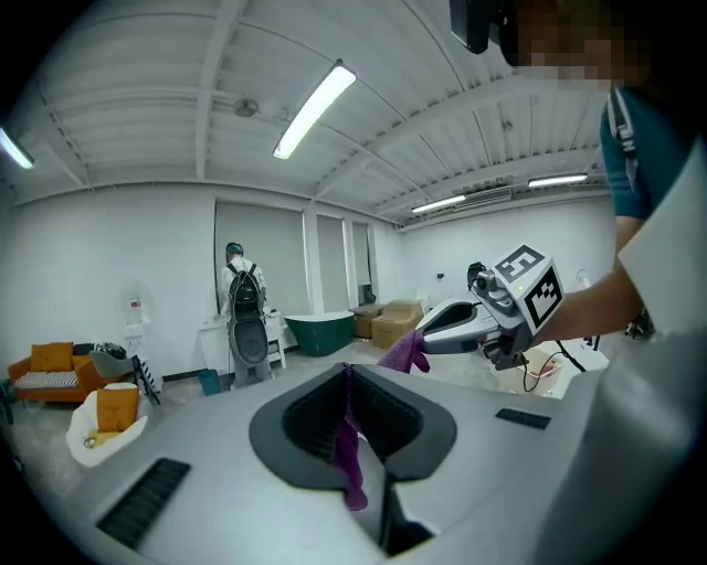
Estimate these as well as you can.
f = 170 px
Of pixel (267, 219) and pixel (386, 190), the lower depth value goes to pixel (267, 219).
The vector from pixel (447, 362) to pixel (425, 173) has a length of 3.22 m.
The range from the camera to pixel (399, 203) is 3.65 m.
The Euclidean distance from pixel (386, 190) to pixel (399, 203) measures 0.51 m.
